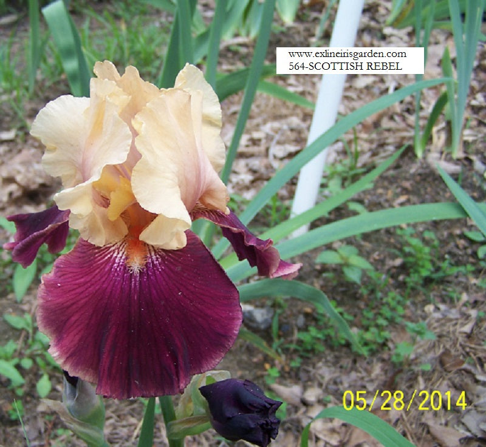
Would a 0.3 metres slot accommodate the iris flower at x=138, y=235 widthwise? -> yep
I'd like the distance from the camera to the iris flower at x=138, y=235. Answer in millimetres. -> approximately 399 millimetres
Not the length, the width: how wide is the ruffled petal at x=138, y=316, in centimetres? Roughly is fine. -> approximately 9 centimetres
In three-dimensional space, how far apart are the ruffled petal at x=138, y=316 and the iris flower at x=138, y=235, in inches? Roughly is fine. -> approximately 2 inches
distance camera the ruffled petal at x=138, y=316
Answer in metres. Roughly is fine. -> approximately 0.37 metres
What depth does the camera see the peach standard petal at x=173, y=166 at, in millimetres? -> approximately 371 millimetres
